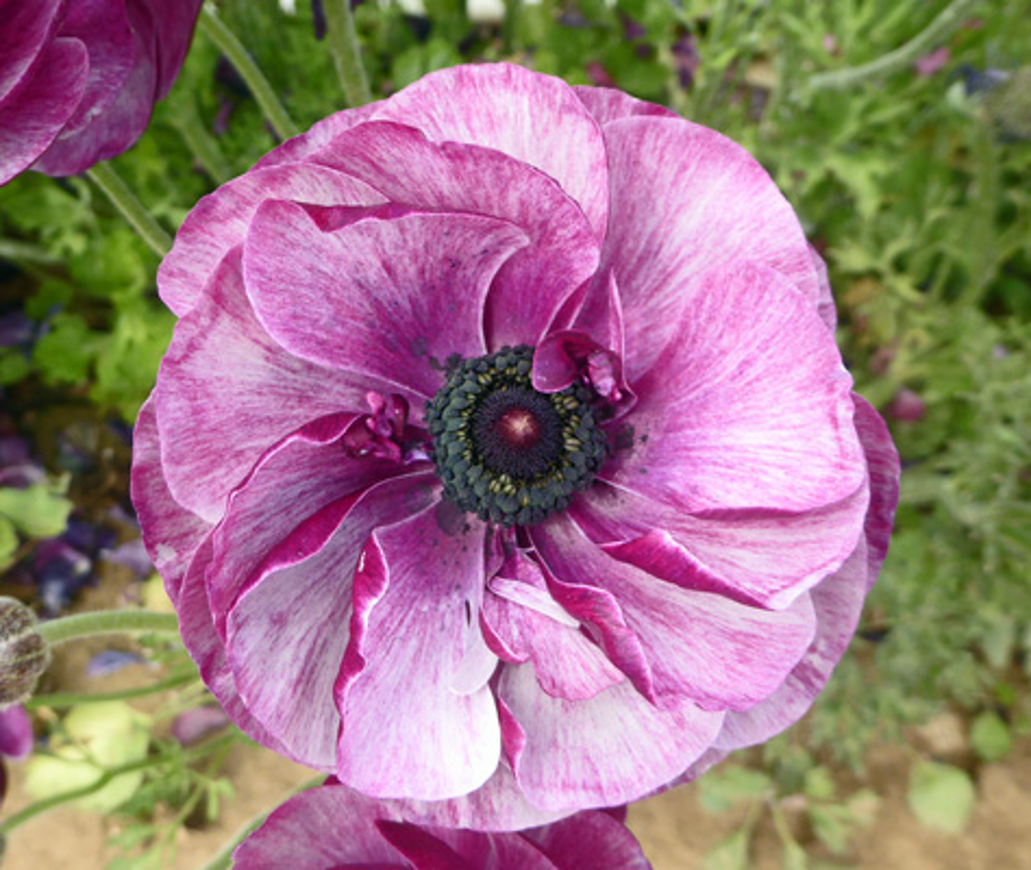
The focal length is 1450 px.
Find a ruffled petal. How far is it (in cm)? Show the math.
Position in the image: (834, 597)
Edge pixels: (764, 740), (890, 436)
Apparent span = √((890 - 764)² + (740 - 436)²) = 329 px
Actual span ≈ 4.4 cm
Depth = focal length · actual span / apparent span = 1450 · 4.4 / 329 = 19.4 cm
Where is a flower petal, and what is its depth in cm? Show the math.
Position in the image: (490, 199)
Edge pixels: (362, 125), (577, 286)
Apparent span = √((577 - 362)² + (286 - 125)²) = 269 px
Actual span ≈ 3.3 cm
Depth = focal length · actual span / apparent span = 1450 · 3.3 / 269 = 17.8 cm
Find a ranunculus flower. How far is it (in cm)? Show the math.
Position in the image: (505, 451)
Edge pixels: (270, 157), (747, 744)
Apparent span = √((747 - 270)² + (744 - 157)²) = 756 px
Actual span ≈ 9.7 cm
Depth = focal length · actual span / apparent span = 1450 · 9.7 / 756 = 18.6 cm
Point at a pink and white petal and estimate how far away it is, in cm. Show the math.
Position in the image: (725, 542)
Edge pixels: (577, 523), (849, 553)
Apparent span = √((849 - 577)² + (553 - 523)²) = 274 px
Actual span ≈ 3.4 cm
Depth = focal length · actual span / apparent span = 1450 · 3.4 / 274 = 18.0 cm
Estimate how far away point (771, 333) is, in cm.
17.6
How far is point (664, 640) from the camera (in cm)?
18.8
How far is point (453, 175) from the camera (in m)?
0.174
